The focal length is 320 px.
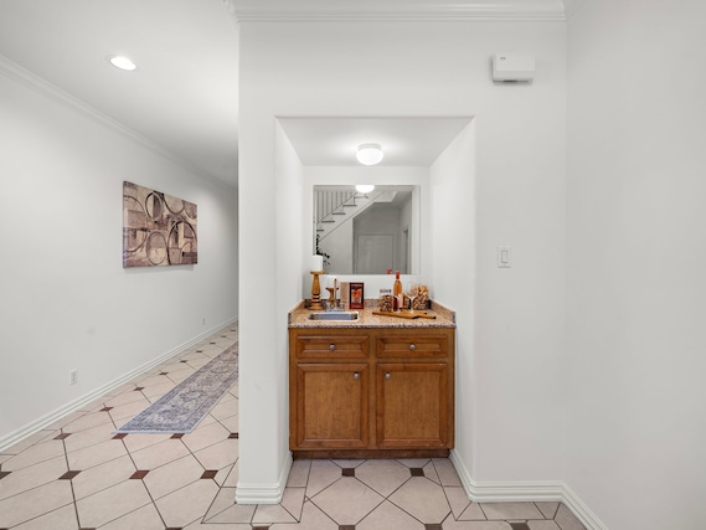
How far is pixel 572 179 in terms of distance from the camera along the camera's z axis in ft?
5.56

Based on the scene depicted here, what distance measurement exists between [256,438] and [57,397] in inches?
84.2

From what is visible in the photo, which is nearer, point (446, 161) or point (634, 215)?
point (634, 215)

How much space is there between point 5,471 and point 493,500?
297 cm

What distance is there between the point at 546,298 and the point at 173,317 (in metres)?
4.39

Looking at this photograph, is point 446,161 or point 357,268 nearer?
point 446,161

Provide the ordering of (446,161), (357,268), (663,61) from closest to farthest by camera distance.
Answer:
(663,61)
(446,161)
(357,268)

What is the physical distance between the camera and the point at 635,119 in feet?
4.31

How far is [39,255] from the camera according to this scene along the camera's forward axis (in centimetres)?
256

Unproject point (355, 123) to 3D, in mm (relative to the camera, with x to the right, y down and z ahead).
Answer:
(15, -832, 1885)

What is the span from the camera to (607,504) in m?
1.45

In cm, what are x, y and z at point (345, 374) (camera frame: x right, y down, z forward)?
(-5, 69, 203)

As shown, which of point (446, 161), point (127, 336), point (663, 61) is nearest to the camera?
point (663, 61)

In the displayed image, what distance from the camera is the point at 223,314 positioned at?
5.99 meters

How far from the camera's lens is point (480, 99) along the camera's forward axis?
176 centimetres

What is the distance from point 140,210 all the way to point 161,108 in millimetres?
1250

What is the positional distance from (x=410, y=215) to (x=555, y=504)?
2.18m

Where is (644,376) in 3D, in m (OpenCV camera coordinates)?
(1.18, 0.45, 1.28)

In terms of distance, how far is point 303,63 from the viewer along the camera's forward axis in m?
1.79

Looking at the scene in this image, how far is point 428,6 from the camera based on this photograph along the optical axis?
1.73 meters

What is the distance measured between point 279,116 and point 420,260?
1667 mm

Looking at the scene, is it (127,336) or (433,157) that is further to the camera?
(127,336)

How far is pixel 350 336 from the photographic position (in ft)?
6.67
